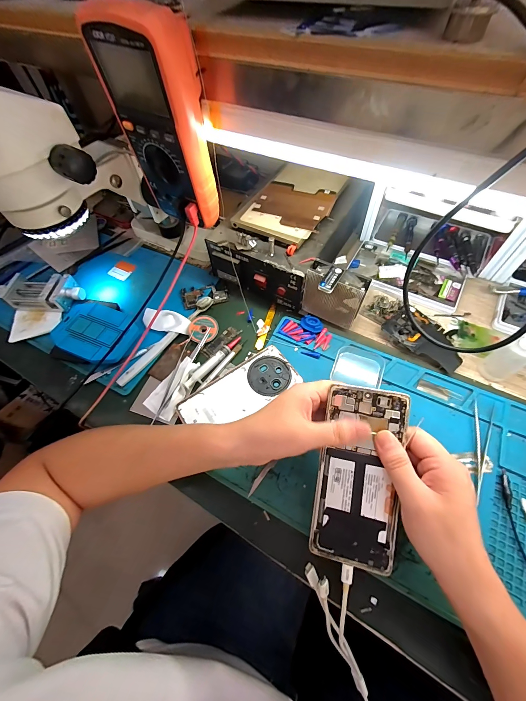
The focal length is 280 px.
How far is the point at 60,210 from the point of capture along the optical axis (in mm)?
320

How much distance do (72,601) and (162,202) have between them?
110.7 centimetres

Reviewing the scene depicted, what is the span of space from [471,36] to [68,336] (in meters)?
0.51

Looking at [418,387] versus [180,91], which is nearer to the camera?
[180,91]

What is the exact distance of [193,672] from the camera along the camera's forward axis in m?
0.27

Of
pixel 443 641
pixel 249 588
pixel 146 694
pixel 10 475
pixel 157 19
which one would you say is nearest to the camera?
pixel 157 19

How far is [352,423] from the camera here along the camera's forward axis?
0.847 ft

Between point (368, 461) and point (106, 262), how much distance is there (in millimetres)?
539

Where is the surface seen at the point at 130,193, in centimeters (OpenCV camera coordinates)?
(-18.8, -22.3, 39.8)

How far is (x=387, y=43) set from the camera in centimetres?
18.3

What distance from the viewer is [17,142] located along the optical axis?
0.858ft

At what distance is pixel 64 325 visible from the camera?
16.81 inches

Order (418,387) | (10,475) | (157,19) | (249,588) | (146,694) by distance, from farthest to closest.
1. (249,588)
2. (418,387)
3. (10,475)
4. (146,694)
5. (157,19)

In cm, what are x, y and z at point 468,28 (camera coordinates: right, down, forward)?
(12.2, -19.2, 16.8)

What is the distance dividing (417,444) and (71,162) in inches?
17.02

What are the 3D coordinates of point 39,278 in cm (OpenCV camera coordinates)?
(-39.9, -12.8, 50.1)

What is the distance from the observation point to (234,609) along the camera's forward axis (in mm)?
433

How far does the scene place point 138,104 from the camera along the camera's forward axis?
25.1 cm

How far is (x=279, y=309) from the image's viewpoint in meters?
0.45

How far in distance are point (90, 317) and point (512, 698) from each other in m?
0.59

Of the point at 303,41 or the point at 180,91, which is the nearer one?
the point at 303,41

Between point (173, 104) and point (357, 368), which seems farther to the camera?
point (357, 368)

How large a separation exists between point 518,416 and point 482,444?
6.5cm
